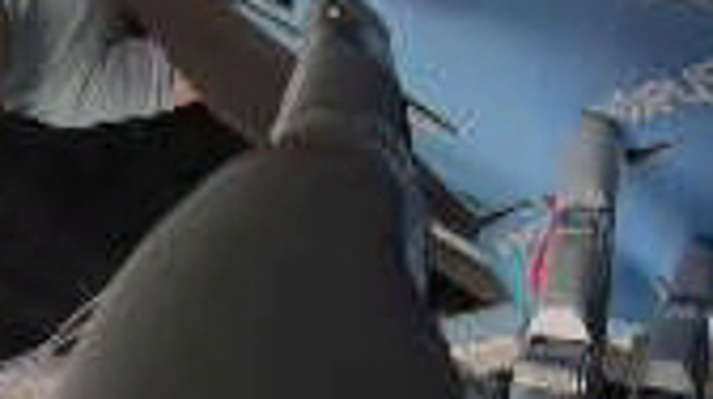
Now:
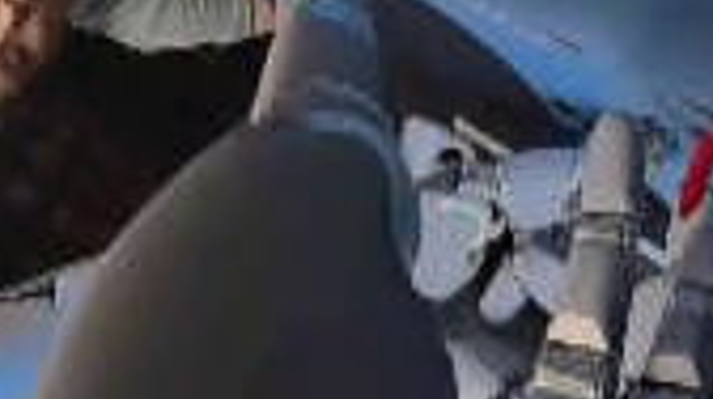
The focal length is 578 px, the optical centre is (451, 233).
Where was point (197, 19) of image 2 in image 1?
[120, 94]
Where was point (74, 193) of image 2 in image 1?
[4, 272]
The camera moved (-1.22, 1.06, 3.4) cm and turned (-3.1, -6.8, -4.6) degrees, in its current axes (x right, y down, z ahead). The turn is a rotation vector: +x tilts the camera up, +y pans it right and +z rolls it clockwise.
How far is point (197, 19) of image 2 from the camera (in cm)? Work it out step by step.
Match in image 1: (120, 94)
Lens distortion: too large to triangulate
Depth by eye ≈ 87.1 cm
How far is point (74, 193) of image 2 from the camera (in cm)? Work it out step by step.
Match in image 1: (4, 272)
Lens distortion: too large to triangulate
Depth by eye ≈ 133.1 cm
